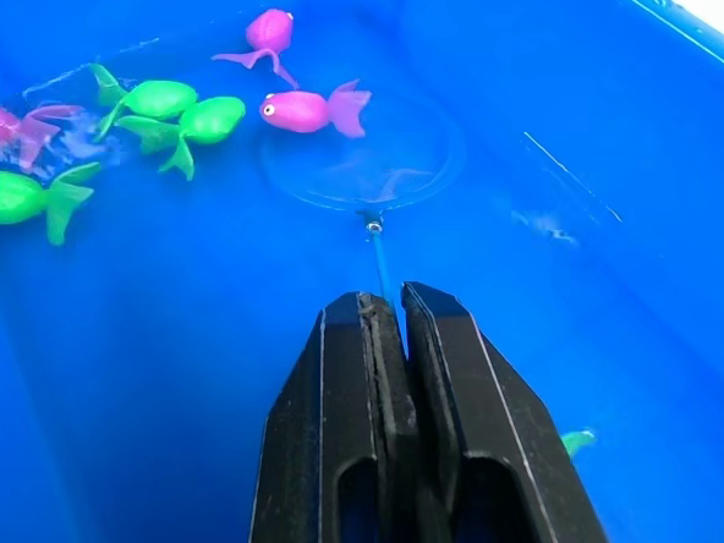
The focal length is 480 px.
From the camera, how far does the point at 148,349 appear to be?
0.13 m

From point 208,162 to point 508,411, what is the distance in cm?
14.1

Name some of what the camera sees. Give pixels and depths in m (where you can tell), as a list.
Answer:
- pink fish (300,111): 0.166 m
- net (363,159)

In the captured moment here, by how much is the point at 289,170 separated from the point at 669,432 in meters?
0.14

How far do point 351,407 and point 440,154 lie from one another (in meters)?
0.14

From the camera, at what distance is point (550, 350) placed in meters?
0.15

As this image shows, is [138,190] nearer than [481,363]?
No

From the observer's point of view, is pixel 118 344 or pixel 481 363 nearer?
pixel 481 363

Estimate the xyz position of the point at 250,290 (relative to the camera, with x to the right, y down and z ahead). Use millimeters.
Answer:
(-34, 6, 147)

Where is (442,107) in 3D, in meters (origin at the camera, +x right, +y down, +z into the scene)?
(0.031, -0.065, 0.189)

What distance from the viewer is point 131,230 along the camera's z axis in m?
0.16

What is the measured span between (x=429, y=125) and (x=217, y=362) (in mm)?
116

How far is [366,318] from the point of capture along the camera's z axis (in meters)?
0.08

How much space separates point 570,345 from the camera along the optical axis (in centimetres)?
14.9

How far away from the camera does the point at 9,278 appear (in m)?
0.14

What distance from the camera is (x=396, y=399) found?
0.07 metres

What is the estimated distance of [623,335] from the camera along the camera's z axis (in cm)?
15.2
